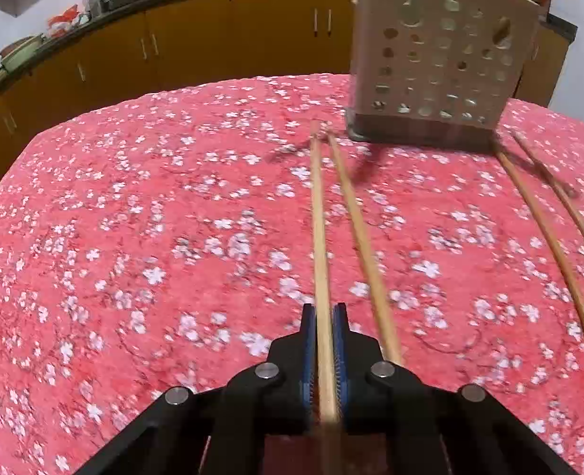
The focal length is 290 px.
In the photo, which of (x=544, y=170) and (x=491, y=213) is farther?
(x=544, y=170)

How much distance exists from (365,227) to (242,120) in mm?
156

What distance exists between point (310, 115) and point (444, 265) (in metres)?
0.17

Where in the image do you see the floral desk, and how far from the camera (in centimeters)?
(112,240), 16.7 centimeters

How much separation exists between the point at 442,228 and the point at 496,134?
6.58 inches

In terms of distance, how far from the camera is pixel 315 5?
3.076 ft

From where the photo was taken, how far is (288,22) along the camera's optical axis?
99.6cm

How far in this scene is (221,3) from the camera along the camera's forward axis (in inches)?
35.27

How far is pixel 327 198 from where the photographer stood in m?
0.18

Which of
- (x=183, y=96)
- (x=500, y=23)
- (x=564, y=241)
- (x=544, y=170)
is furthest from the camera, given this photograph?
(x=183, y=96)

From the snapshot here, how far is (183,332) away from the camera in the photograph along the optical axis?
128mm

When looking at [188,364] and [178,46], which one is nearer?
[188,364]

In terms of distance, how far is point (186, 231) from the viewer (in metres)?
0.17

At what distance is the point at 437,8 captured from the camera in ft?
0.40

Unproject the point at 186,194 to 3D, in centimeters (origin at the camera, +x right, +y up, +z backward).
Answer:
(-7.2, 2.9, -18.8)

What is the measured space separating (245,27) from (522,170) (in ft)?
4.02

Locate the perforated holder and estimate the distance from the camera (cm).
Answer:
[439, 69], 16.0 cm

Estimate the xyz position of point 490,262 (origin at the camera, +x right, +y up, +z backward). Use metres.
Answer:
(0.113, -0.015, -0.140)

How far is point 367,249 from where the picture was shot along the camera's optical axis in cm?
15.0
